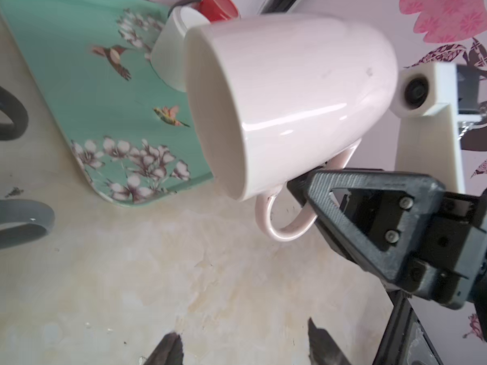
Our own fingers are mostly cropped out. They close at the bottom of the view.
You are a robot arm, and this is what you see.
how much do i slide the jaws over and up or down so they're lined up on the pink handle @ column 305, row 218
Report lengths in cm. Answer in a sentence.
The horizontal and vertical correction to target the pink handle @ column 305, row 218 is 4.0 centimeters right and 0.0 centimeters up.

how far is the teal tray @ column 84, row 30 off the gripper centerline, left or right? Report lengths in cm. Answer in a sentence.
The left-right offset of the teal tray @ column 84, row 30 with respect to the end effector is 20.6 centimeters left.

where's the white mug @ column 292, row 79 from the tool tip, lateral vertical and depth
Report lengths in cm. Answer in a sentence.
Seen from the gripper's frame, the fingertips reach the white mug @ column 292, row 79 by moving 2.1 centimeters right, 7.7 centimeters up and 5.7 centimeters forward.

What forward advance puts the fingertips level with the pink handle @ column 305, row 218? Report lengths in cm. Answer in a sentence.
Along the tool axis, the pink handle @ column 305, row 218 sits beyond the tool tip by 8.2 centimeters.

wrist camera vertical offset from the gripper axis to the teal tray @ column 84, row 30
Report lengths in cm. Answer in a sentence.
In gripper coordinates, the vertical delta from the gripper's pointing axis to the teal tray @ column 84, row 30 is 10.7 centimeters up.

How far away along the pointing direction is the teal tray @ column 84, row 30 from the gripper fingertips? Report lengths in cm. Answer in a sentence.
Moving straight along its axis, the tool tip reaches the level of the teal tray @ column 84, row 30 after 35.0 centimeters.

